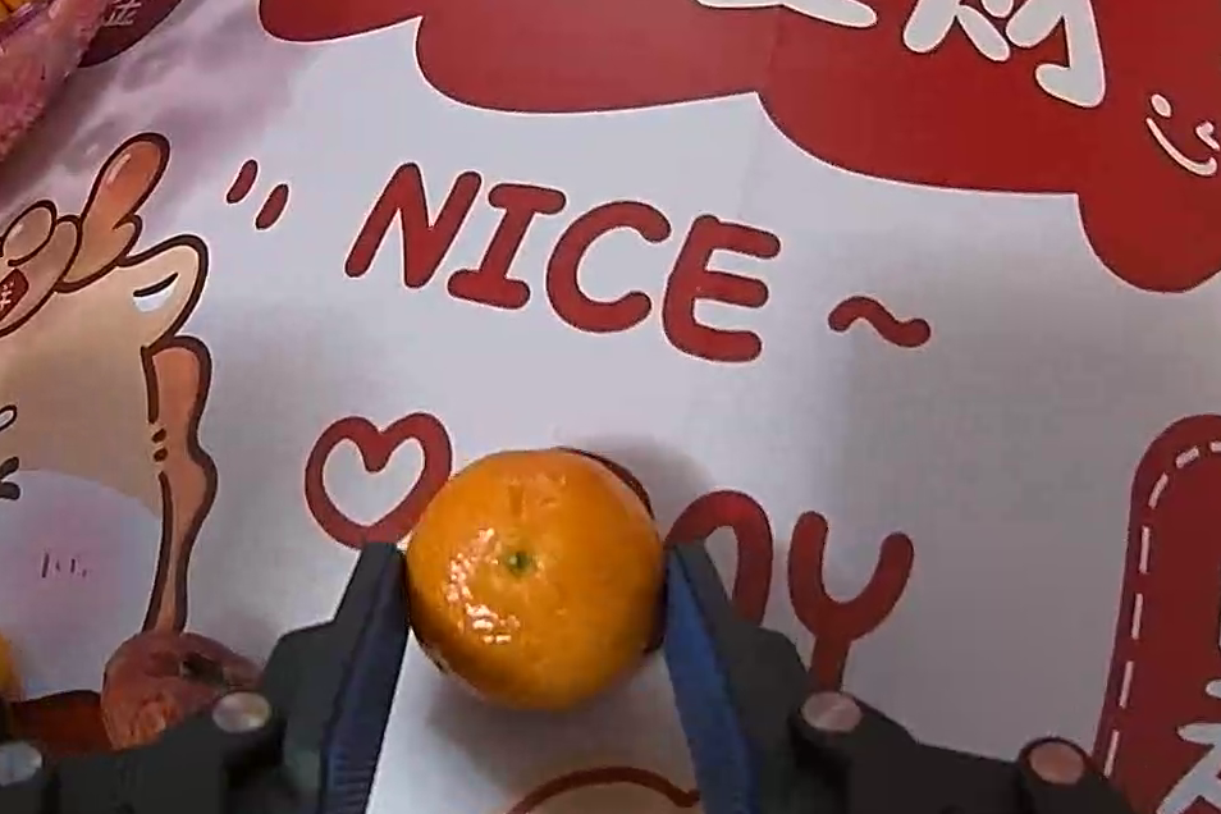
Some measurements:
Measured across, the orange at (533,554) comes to 3.7 centimetres.
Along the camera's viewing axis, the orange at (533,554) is 10.4 centimetres out.
